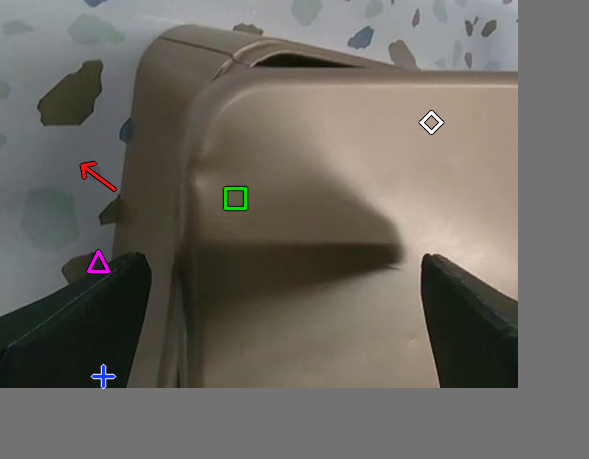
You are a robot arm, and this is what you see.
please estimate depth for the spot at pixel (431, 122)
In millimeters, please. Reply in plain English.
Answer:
It's roughly 142 mm from the lens.
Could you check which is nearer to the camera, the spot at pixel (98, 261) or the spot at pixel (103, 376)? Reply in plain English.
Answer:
It looks like the spot at pixel (103, 376) is nearer.
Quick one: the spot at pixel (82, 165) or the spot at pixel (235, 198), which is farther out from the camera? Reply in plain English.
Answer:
The spot at pixel (82, 165) is further.
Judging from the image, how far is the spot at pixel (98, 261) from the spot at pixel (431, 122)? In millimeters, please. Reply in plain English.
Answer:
About 129 mm.
